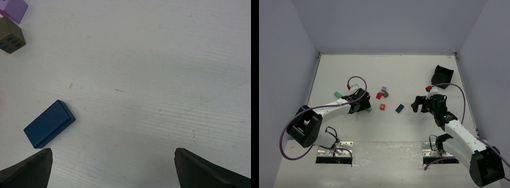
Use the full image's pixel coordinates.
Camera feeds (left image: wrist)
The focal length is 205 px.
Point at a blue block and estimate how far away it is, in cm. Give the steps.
Position in the image: (50, 124)
Opposite edges: (29, 140), (68, 108)
Apparent span = sqrt((68 - 29)^2 + (140 - 108)^2) = 50 px
Actual span ≈ 6.1 cm
Distance = focal length * actual span / apparent span = 205 * 6.1 / 50 = 25.0 cm
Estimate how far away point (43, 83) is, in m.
0.26
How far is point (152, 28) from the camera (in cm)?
23.2
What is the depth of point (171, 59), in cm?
22.2
